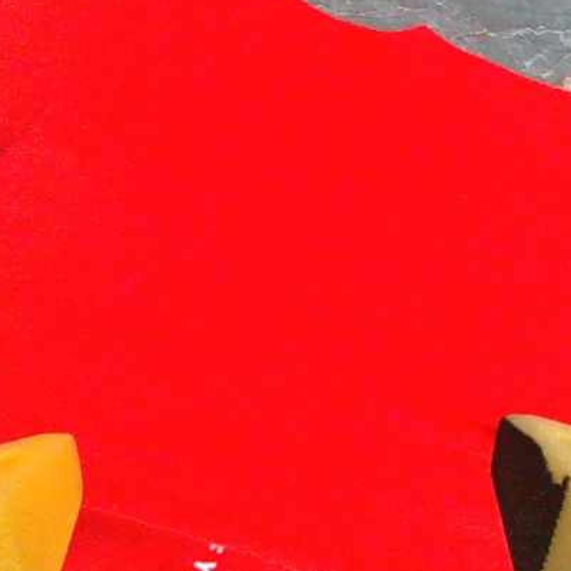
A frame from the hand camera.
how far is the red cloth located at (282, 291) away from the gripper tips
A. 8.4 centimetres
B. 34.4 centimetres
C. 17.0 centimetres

C. 17.0 centimetres

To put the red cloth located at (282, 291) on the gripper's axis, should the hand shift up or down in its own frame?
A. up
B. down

B. down

